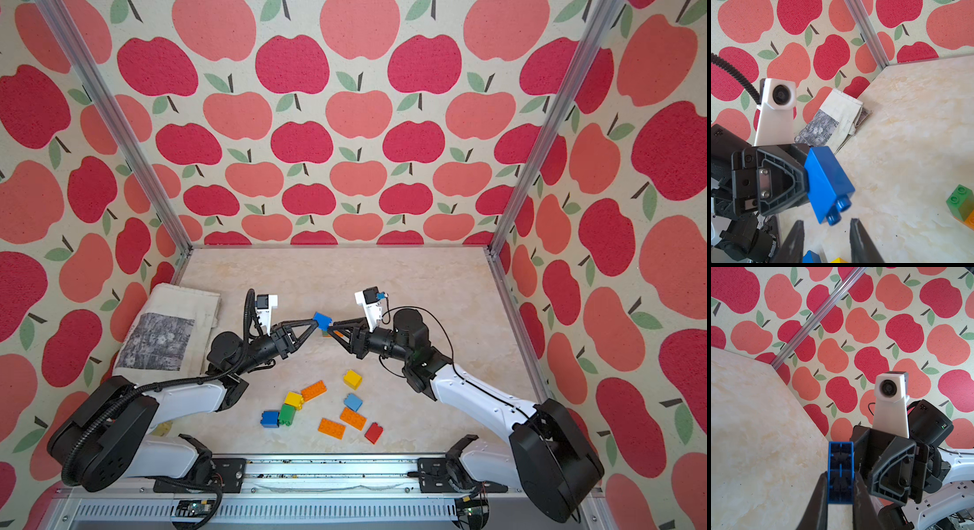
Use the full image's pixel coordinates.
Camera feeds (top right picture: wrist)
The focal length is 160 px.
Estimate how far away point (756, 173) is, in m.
0.147
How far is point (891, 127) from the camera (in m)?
0.459
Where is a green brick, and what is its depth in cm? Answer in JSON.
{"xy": [961, 201], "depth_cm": 21.0}
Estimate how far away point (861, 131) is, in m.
0.532
